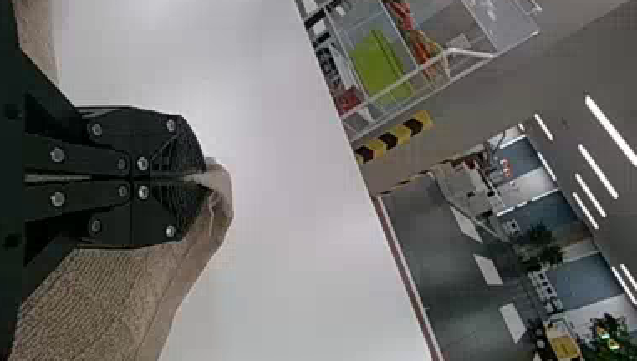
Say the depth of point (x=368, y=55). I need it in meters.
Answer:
1.82 meters
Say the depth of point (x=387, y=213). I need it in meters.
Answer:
3.37 meters
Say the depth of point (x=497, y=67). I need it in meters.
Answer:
2.11 meters
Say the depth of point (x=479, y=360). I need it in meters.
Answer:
3.54 meters
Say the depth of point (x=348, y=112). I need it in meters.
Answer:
1.76 meters
